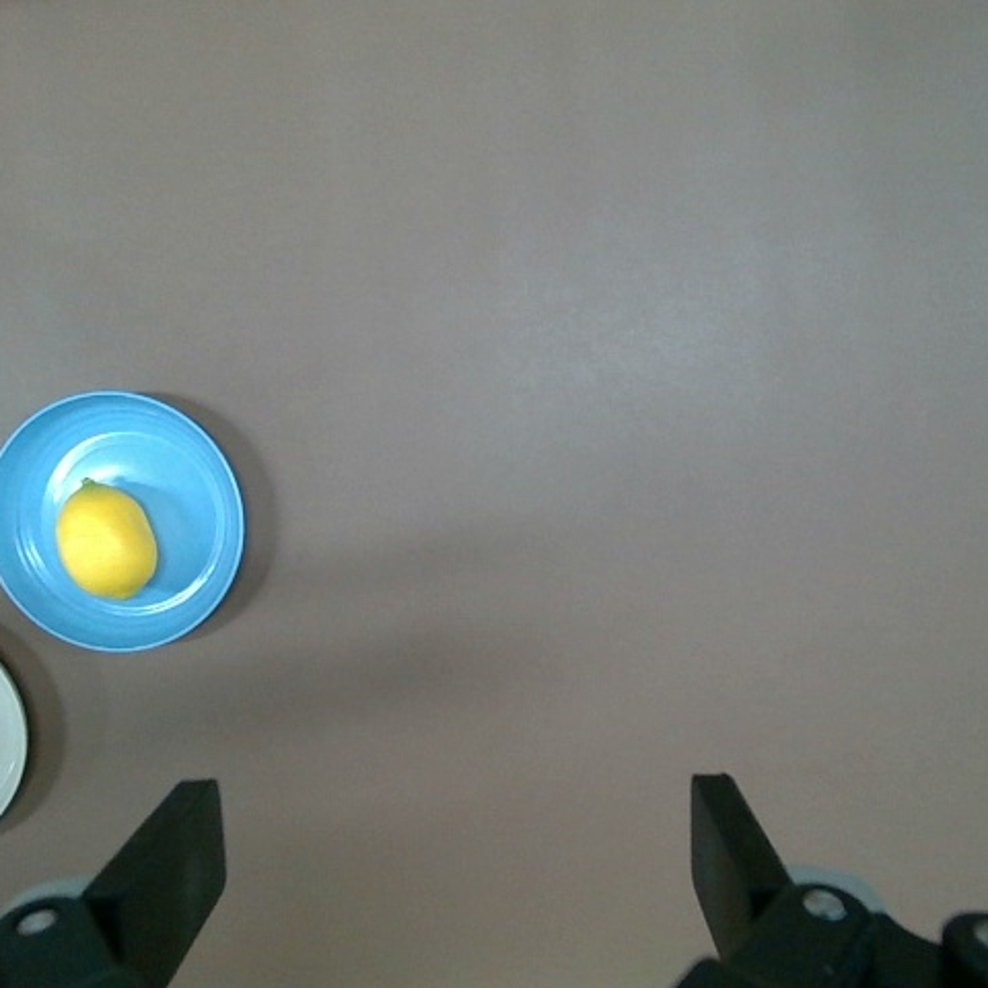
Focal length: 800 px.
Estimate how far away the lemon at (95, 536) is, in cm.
54.3
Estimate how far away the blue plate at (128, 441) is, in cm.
61.2
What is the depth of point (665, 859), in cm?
64.5
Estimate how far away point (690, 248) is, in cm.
60.4
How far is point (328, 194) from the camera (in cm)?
60.1
